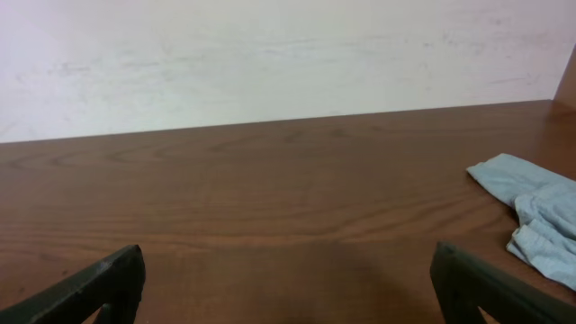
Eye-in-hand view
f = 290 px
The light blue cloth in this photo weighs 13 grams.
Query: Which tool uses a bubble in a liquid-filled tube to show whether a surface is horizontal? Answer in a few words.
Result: A spirit level
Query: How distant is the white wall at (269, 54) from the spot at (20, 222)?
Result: Best guess: 17.7 in.
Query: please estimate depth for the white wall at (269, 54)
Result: I'd estimate 20.8 in.
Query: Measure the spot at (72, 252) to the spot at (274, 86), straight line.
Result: The distance is about 15.9 in.
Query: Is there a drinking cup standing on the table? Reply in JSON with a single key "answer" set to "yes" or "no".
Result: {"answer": "no"}
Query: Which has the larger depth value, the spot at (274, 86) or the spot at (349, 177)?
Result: The spot at (274, 86) lies farther out.
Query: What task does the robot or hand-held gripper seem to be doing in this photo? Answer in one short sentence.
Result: It seems to be handling or approaching a light blue cloth on a wooden table.
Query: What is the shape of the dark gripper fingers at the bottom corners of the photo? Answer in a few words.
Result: Long and tapering
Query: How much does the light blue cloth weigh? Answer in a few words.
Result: 13 grams
